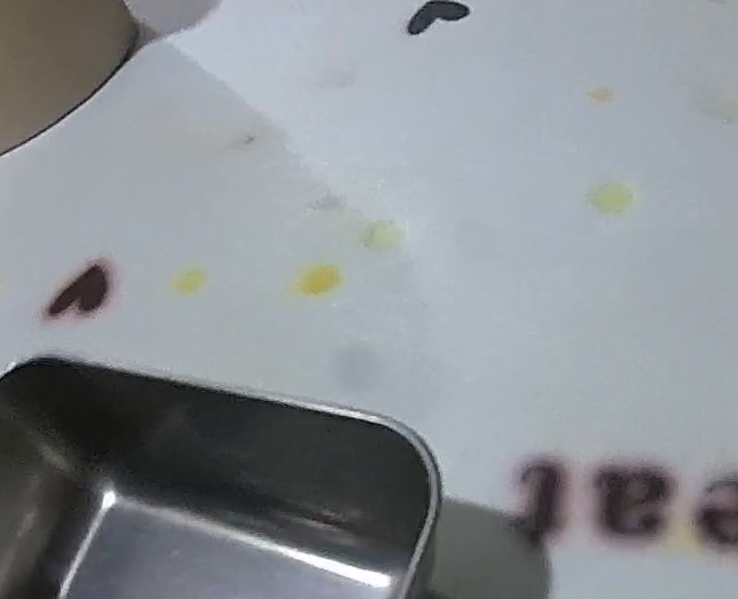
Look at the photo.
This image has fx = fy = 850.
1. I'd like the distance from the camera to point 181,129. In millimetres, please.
369 millimetres
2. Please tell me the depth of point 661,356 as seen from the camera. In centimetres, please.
22.2 centimetres
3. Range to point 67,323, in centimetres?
30.7 centimetres
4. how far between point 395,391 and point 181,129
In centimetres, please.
18.8 centimetres
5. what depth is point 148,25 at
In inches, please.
18.0 inches
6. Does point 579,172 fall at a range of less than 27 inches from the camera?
Yes
